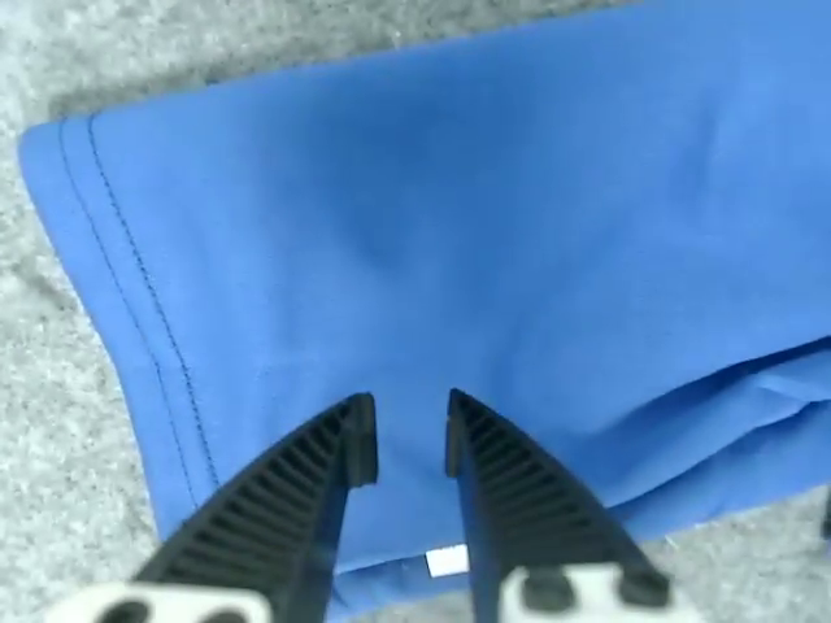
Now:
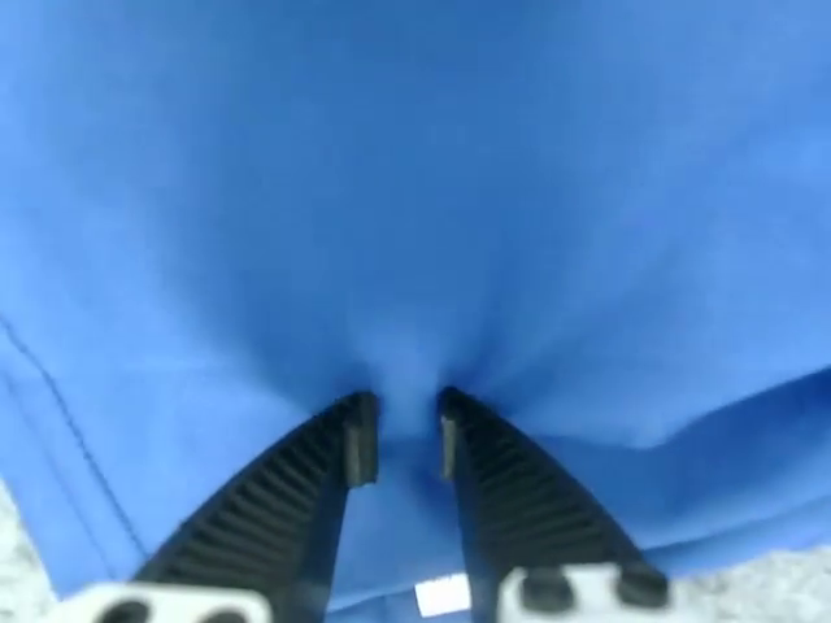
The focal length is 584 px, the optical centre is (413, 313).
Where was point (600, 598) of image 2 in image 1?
on the gripper
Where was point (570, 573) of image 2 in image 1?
on the gripper
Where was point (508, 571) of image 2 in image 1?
on the gripper
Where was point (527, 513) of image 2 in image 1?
on the gripper
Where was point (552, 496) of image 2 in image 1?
on the gripper
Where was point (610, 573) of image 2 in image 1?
on the gripper
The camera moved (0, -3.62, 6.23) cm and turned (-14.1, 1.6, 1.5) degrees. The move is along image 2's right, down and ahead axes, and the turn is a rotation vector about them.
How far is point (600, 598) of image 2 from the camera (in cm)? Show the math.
Match in image 1: it moves with the camera, so can't triangulate
Depth by eye: about 7.3 cm
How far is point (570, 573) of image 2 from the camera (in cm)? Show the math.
Match in image 1: it moves with the camera, so can't triangulate
Depth by eye: about 7.8 cm
